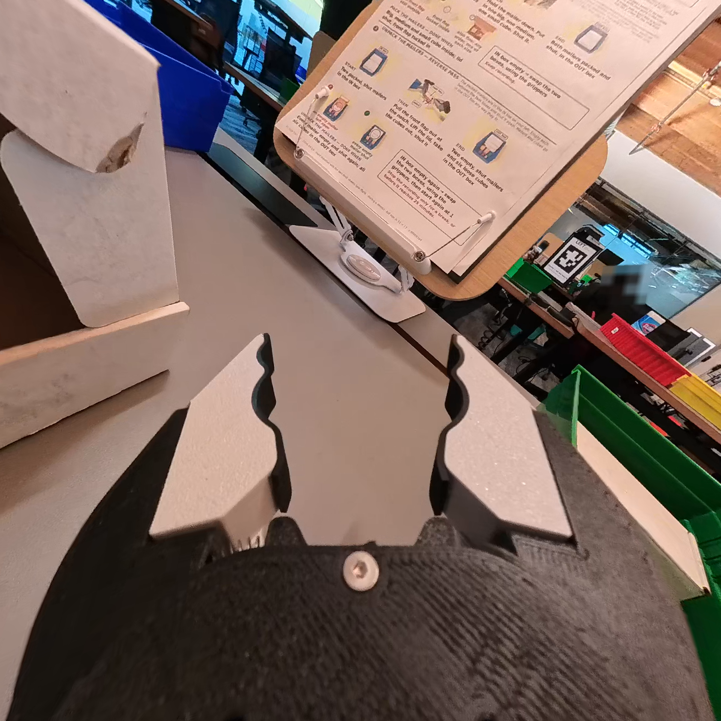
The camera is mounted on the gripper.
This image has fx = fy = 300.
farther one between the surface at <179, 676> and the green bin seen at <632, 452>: green bin seen at <632, 452>
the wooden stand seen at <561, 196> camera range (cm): 32
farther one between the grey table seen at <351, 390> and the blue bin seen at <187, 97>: blue bin
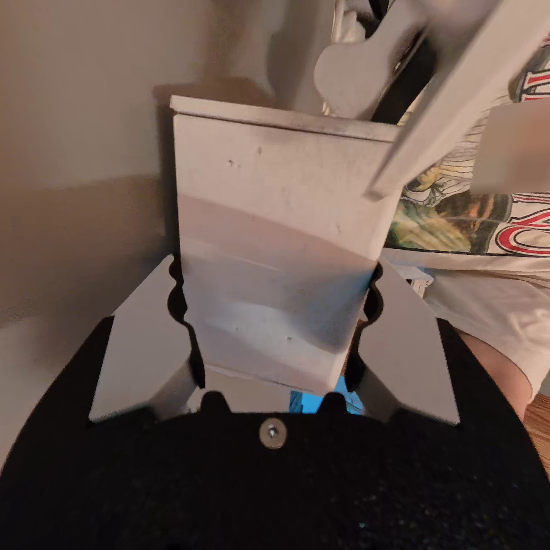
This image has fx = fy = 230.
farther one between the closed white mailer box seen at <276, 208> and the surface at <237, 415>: closed white mailer box seen at <276, 208>
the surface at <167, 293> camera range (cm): 10
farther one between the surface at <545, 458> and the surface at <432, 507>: surface at <545, 458>
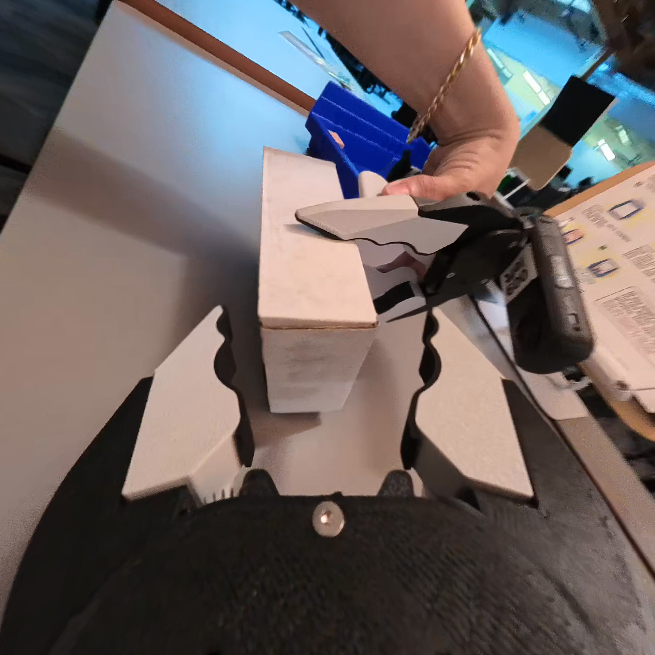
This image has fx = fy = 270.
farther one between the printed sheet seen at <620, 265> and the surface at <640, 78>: surface at <640, 78>
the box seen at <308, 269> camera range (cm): 13
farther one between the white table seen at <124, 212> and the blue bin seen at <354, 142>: blue bin
